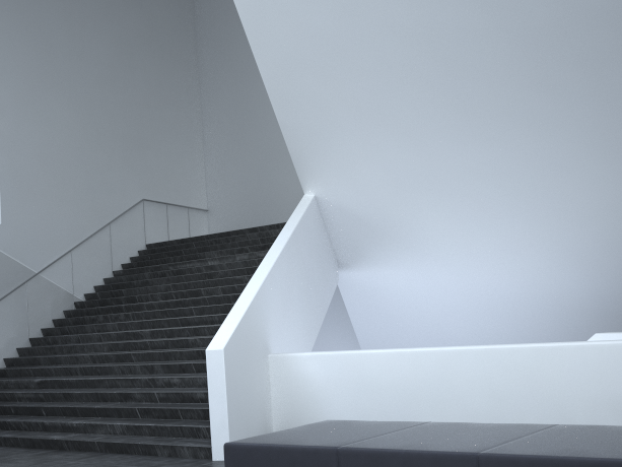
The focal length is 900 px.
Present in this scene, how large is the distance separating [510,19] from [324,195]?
19.5ft

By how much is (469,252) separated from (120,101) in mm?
10023

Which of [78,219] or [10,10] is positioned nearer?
[10,10]

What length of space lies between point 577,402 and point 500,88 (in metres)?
4.22

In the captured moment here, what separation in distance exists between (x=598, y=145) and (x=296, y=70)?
448 cm

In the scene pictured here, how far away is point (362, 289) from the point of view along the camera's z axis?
18077mm

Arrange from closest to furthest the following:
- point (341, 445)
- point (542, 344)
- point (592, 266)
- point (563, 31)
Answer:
point (341, 445) → point (542, 344) → point (563, 31) → point (592, 266)

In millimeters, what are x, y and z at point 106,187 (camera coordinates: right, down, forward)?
(-4666, -1050, 20271)

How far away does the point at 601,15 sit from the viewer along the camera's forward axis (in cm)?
1006

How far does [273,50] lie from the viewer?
43.9 ft

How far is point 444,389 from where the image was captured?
10.5 meters

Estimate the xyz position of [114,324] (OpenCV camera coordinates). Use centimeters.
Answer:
(-359, 166, 1628)

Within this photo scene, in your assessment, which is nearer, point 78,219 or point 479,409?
point 479,409

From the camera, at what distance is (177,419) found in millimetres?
11763

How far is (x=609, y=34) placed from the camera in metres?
10.2

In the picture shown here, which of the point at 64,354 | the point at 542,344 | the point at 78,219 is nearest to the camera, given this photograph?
the point at 542,344

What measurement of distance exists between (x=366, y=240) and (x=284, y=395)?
511 centimetres

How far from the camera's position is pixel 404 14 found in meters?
11.5

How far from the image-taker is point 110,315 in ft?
55.4

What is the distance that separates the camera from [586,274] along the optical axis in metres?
14.0

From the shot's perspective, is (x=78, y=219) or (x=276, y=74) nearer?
(x=276, y=74)

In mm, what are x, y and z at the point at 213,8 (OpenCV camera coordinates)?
(-2722, -6279, 24937)

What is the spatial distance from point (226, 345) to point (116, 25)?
13.1 meters
